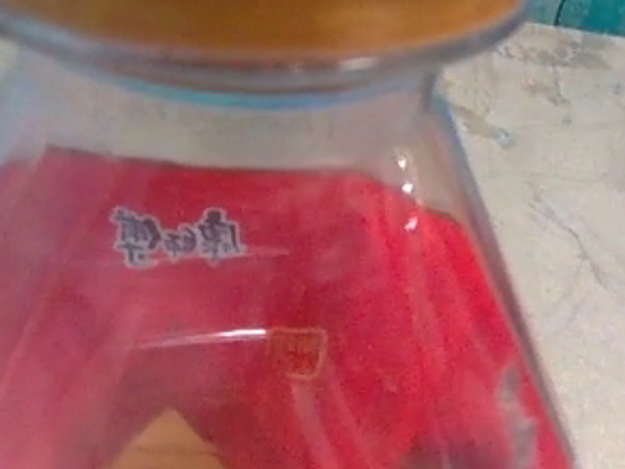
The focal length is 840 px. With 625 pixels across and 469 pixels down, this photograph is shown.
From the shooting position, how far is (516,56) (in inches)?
22.12

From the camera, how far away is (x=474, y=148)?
450 millimetres

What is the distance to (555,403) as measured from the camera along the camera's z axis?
1.013ft

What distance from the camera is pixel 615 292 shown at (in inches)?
14.58

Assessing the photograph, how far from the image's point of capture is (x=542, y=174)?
1.444 ft

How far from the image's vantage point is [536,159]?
45.2 centimetres

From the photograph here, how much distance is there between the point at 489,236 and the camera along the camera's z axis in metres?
0.383

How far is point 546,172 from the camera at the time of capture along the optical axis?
44.3 centimetres

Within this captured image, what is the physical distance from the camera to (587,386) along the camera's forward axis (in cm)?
32.0
